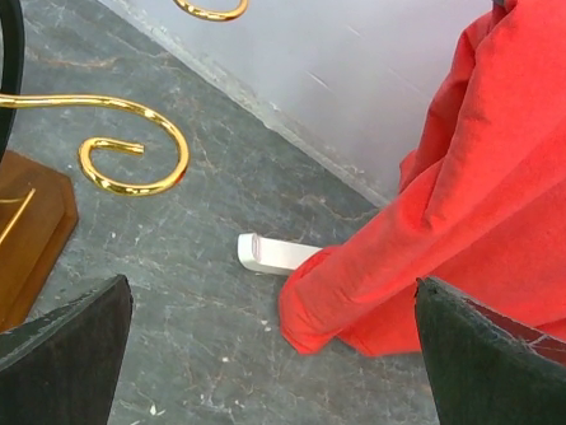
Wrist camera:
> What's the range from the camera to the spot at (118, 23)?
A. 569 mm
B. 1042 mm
A. 569 mm
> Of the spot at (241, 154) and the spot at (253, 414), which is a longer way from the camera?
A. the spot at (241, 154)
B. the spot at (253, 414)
A. the spot at (241, 154)
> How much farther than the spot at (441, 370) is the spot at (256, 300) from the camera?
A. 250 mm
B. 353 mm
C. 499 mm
B. 353 mm
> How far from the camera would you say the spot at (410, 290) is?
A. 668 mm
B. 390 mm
B. 390 mm
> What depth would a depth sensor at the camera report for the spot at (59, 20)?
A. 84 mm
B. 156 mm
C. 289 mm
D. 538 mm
D. 538 mm
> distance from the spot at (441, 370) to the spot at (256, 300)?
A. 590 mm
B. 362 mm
B. 362 mm
